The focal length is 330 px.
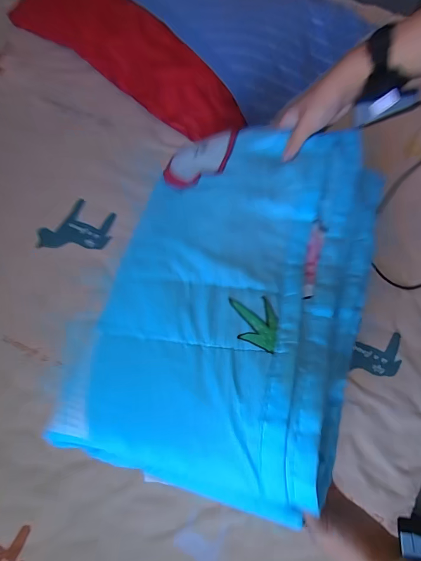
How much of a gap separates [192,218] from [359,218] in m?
0.223

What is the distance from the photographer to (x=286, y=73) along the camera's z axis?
77.7cm

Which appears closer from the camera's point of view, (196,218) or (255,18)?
(196,218)

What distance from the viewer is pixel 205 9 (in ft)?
2.497

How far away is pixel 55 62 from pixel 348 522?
1118 millimetres

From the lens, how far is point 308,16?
0.784 meters

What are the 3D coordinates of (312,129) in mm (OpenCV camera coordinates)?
(140, -200, 456)

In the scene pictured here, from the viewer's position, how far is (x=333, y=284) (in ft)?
1.253

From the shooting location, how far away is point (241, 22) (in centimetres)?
74.7

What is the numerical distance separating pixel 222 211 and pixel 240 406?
0.252m

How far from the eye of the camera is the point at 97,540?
0.514 meters

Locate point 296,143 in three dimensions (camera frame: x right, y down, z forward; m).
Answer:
(0.120, -0.184, 0.464)

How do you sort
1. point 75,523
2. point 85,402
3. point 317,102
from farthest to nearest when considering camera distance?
point 75,523, point 317,102, point 85,402

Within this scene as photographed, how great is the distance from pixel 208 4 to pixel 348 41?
32.2cm

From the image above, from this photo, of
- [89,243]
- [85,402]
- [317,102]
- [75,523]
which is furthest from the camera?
[89,243]

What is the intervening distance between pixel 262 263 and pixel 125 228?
1.379 feet

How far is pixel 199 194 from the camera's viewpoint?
0.467 metres

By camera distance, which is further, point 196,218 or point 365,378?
point 365,378

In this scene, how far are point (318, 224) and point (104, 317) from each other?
0.294 metres

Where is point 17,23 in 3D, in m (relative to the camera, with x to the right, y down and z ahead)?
(-0.467, -0.622, 0.960)

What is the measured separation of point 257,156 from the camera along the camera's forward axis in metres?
0.481

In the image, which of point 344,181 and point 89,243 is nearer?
point 344,181

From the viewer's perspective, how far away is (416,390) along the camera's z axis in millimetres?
545
